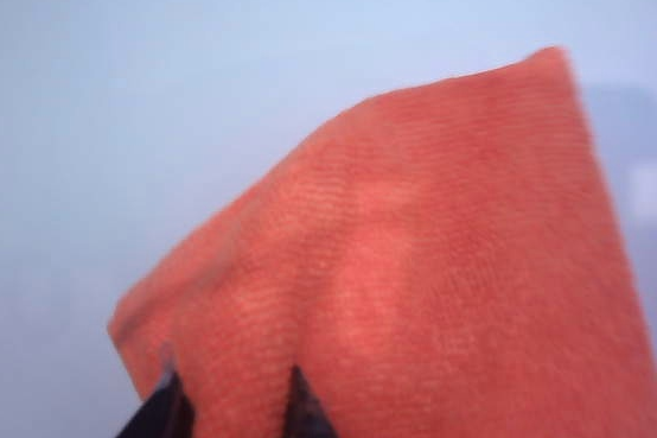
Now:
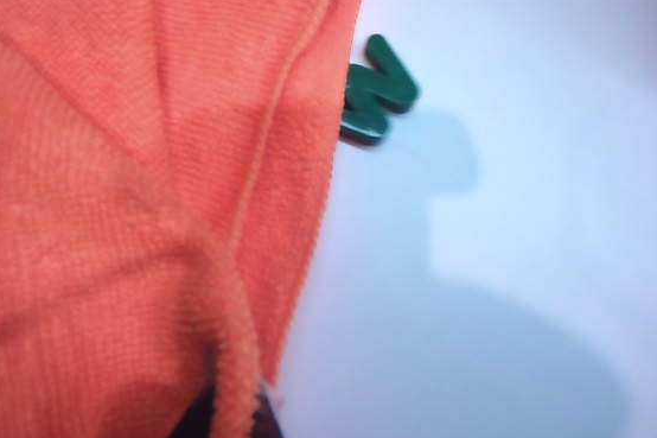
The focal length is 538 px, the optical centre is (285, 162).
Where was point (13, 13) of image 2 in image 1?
out of view
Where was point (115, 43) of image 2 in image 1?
out of view
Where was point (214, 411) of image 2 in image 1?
on the gripper
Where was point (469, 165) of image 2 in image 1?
out of view
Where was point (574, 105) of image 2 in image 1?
out of view
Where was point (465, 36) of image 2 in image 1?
out of view
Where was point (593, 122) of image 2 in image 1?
out of view
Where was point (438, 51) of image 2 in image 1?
out of view
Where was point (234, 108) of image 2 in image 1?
out of view
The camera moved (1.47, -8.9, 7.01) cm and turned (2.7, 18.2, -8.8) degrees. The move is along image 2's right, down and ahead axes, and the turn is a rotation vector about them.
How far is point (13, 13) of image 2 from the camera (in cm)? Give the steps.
In image 1: out of view, so can't triangulate
Estimated depth ~ 14.4 cm
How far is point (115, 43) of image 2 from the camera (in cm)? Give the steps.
In image 1: out of view, so can't triangulate
Estimated depth ~ 14.3 cm
